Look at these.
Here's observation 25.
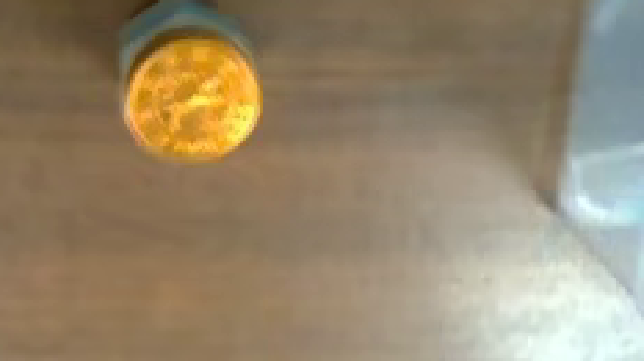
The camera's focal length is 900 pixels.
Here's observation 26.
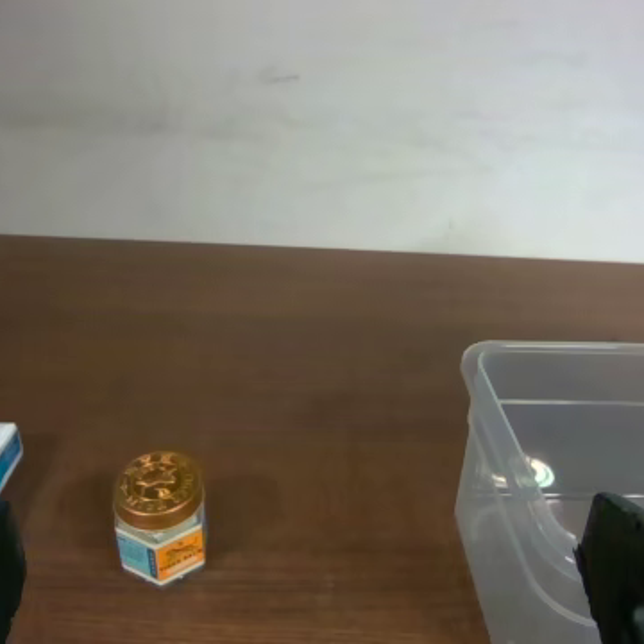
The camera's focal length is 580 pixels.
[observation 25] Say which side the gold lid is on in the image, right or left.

left

